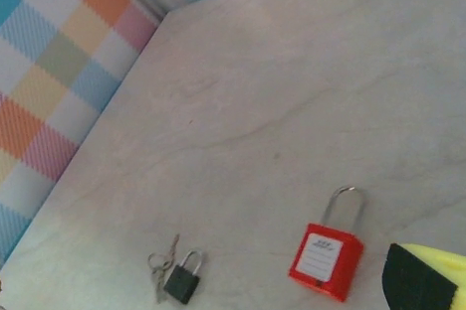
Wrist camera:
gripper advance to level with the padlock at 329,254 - 14.1 centimetres.
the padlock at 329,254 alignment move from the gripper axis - Right by 10.3 centimetres / down by 13.9 centimetres.
